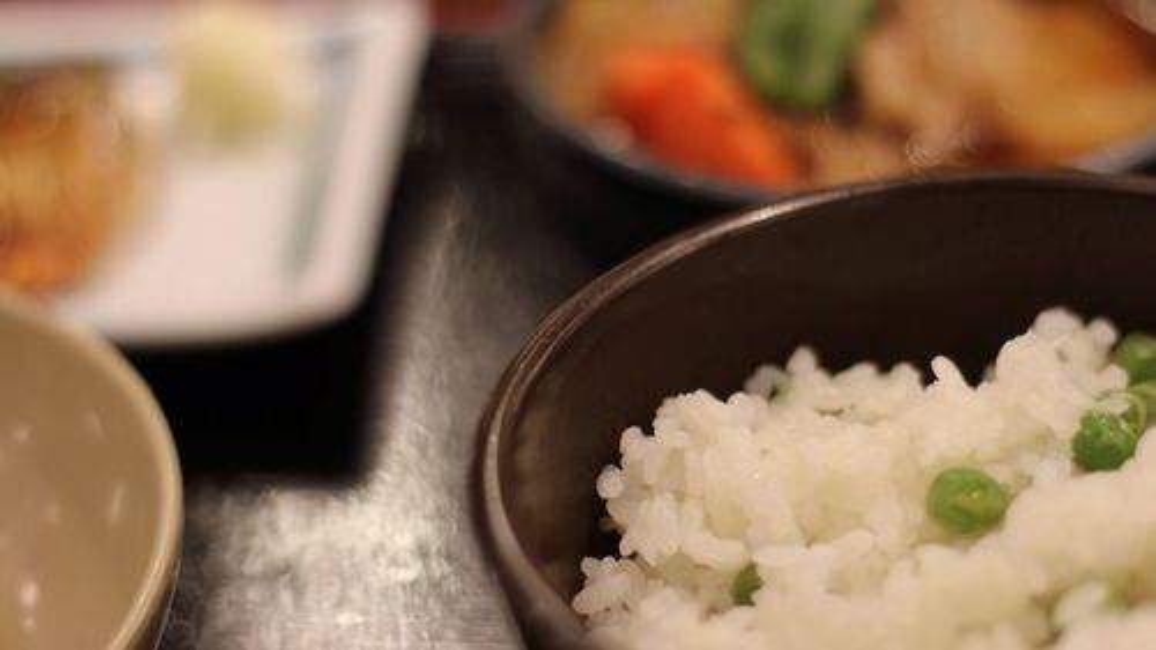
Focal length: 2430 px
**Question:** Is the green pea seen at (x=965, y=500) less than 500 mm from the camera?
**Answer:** Yep

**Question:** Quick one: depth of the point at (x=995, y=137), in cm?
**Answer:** ~42.6 cm

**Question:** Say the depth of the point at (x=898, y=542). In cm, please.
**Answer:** ~25.0 cm

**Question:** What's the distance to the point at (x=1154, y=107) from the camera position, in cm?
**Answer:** ~42.5 cm

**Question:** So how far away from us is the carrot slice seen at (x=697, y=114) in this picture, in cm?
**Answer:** ~42.6 cm

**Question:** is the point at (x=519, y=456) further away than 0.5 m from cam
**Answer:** Nope

